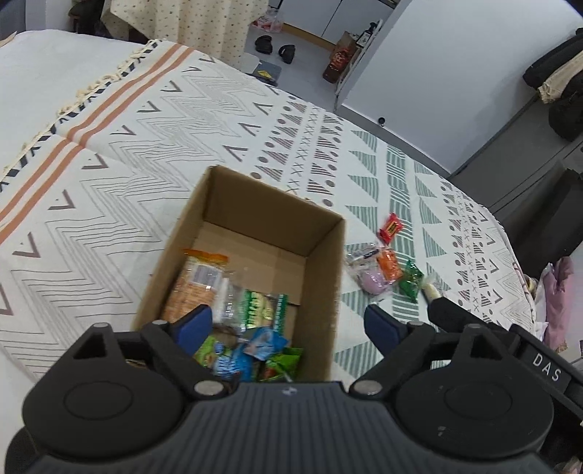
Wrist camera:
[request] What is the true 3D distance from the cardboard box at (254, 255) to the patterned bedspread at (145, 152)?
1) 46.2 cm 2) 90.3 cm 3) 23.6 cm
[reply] 3) 23.6 cm
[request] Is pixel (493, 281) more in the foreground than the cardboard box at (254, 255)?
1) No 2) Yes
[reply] 1) No
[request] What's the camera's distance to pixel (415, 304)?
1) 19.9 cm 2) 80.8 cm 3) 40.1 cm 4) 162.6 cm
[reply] 3) 40.1 cm
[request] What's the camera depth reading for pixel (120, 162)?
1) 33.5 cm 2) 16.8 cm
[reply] 1) 33.5 cm
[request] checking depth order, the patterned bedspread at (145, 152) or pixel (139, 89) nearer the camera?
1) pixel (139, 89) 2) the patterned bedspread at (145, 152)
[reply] 2) the patterned bedspread at (145, 152)
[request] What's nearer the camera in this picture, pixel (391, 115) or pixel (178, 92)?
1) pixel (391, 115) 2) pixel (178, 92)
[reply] 2) pixel (178, 92)
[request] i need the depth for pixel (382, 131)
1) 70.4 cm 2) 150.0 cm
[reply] 2) 150.0 cm
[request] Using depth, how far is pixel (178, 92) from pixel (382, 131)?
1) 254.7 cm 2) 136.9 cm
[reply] 2) 136.9 cm
